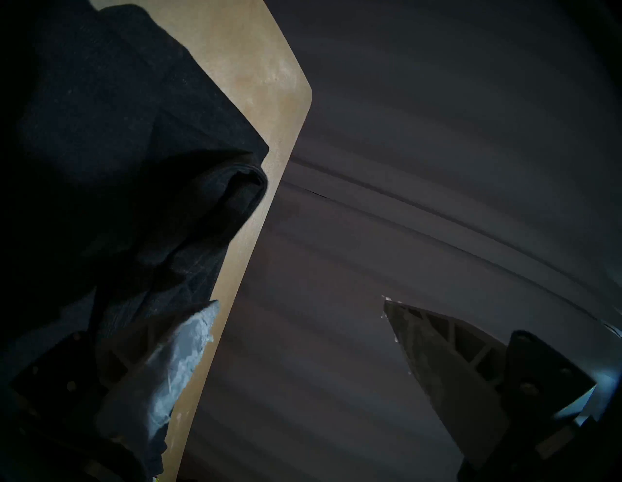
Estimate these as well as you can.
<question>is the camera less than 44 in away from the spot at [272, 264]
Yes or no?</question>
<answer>yes</answer>
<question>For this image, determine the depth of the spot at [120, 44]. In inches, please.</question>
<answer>2.9 in</answer>
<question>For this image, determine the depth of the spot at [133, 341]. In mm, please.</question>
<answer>72 mm</answer>
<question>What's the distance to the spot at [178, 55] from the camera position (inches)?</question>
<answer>4.2 in</answer>
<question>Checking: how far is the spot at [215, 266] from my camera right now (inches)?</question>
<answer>9.2 in</answer>
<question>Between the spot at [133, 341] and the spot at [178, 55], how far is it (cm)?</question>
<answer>13.5 cm</answer>
